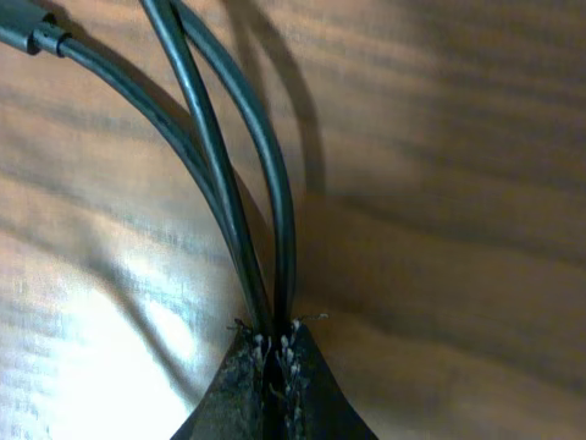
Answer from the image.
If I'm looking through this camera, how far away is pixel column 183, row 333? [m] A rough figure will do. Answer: It's about 0.10 m away.
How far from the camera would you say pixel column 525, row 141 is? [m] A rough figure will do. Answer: 0.10 m.
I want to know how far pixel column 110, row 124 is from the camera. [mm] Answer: The camera is 97 mm from pixel column 110, row 124.
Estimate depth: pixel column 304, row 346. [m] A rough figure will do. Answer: 0.08 m or so.
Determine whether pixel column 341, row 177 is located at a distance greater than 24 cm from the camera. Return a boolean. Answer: False
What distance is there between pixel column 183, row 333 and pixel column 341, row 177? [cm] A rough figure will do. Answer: Straight line: 6 cm.
